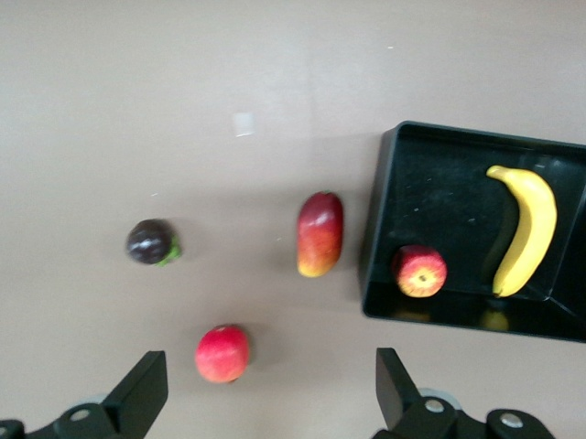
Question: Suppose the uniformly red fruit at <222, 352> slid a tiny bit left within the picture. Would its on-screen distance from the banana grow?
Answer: yes

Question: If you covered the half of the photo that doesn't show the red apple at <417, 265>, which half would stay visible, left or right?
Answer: right

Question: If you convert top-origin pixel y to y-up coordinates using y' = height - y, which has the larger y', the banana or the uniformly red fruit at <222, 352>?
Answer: the banana

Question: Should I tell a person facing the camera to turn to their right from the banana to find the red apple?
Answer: yes

